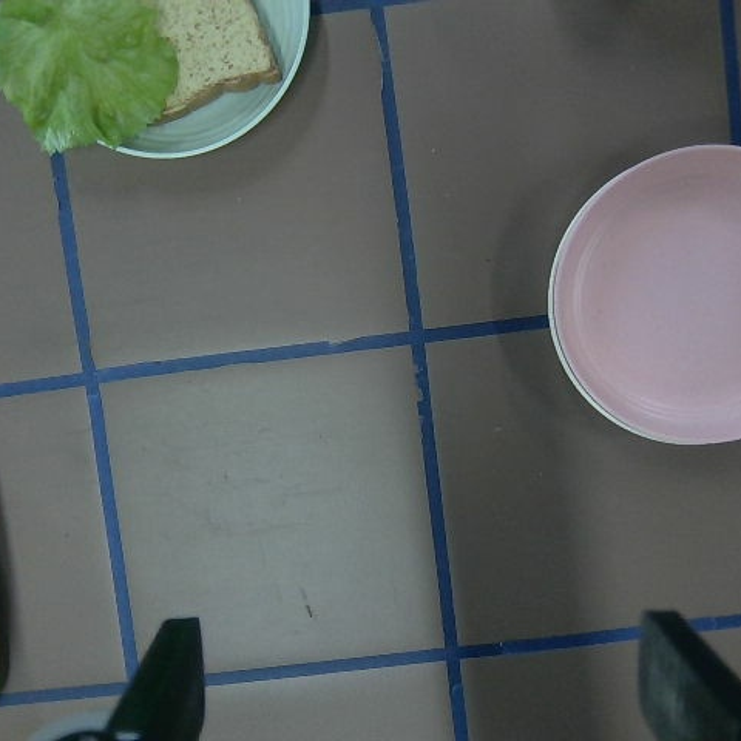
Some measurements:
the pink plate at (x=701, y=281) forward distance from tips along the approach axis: 0.365 m
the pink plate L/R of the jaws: right
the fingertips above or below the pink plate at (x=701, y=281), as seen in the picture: below
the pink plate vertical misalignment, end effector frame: 0.083 m up
